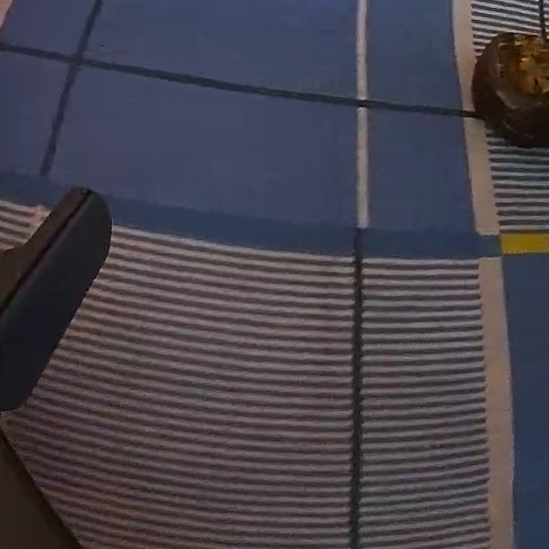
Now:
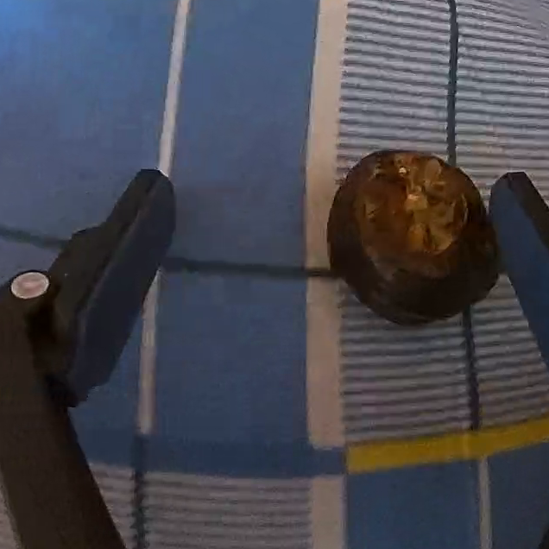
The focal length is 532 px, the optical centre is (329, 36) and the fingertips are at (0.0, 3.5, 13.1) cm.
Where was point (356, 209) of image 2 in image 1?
[490, 68]
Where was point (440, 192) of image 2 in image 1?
[543, 56]
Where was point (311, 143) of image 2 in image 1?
[456, 31]
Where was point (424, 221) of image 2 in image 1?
[533, 74]
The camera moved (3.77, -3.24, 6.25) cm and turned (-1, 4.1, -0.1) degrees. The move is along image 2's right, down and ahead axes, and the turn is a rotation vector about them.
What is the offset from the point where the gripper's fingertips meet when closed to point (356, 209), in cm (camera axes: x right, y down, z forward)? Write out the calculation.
In image 1: (490, 68)
Lens distortion: small
Corrected for the turn = (490, 68) rotated by (1, -4.1, 0.1) degrees = (449, 58)
Shift in y = 58 - 209 = -151 px
Pixels from centre = 58 - 36 = 22 px
Depth = (focal length * move down - pixels from centre * move ahead) / shift = (532 * (-3.24) - 22 * 6.25) / (-151) = (-1723.68 - 137.5) / (-151) = -1861.18 / (-151) = 12.3 cm
Right of the camera = (x - centre x) * depth / focal length = (356 - 329) * 12.3 / 532 = 0.6 cm
Down from the camera = (y - centre y) * depth / focal length = (209 - 36) * 12.3 / 532 = 4.0 cm
Offset = (right, down, depth) - fingertips = (0.6, 4.0, 12.3) - (0.0, 3.5, 13.1) = (0.6, 0.5, -0.8) cm
Is that point where the fingertips would close? yes
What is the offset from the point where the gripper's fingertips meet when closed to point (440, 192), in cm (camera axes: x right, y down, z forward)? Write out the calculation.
In image 1: (543, 56)
Lens distortion: noticeable, but triangulation still works here
Corrected for the turn = (543, 56) rotated by (1, -4.1, 0.1) degrees = (500, 47)
Shift in y = 47 - 192 = -145 px
Pixels from centre = 47 - 36 = 11 px
Depth = (focal length * move down - pixels from centre * move ahead) / shift = (532 * (-3.24) - 11 * 6.25) / (-145) = (-1723.68 - 68.75) / (-145) = -1792.43 / (-145) = 12.4 cm
Right of the camera ~ 2.7 cm
Down from the camera ~ 3.8 cm
Offset = (right, down, depth) - fingertips = (2.7, 3.8, 12.4) - (0.0, 3.5, 13.1) = (2.7, 0.3, -0.7) cm
Is that point where the fingertips would close? maybe
